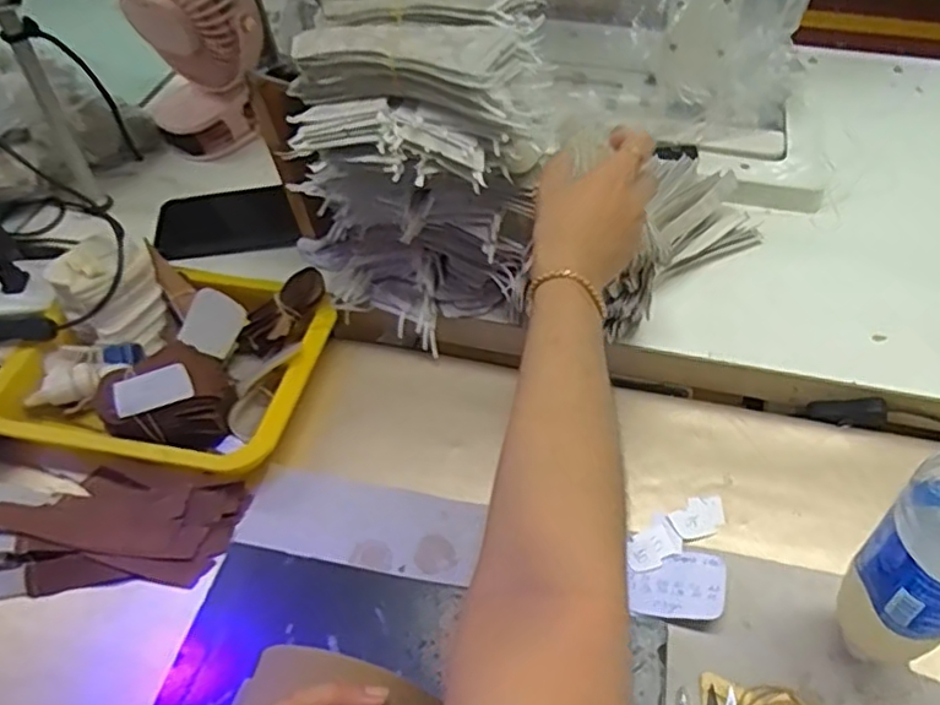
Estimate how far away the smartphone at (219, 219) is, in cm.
71.4
